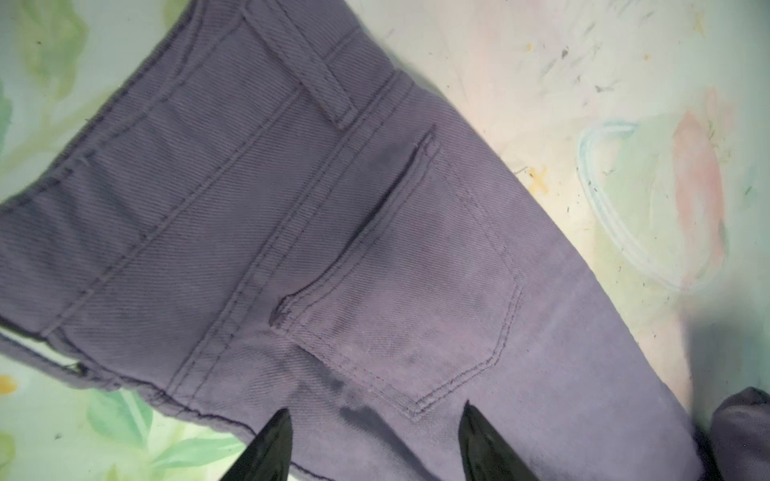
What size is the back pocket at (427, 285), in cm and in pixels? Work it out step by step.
Actual span ≈ 12.6 cm
Edge pixels: (349, 376), (485, 220)
Span in pixels = √((485 − 349)² + (376 − 220)²) = 207 px
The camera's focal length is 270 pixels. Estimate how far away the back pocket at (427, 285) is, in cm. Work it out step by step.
Distance = focal length × actual span ÷ span in pixels = 270 × 12.6 ÷ 207 = 16.4 cm
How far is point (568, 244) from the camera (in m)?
0.212
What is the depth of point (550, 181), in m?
0.200
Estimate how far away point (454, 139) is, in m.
0.165
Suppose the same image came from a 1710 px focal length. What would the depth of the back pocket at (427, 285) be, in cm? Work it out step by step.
Distance = focal length × actual span ÷ span in pixels = 1710 × 12.6 ÷ 207 = 104.1 cm
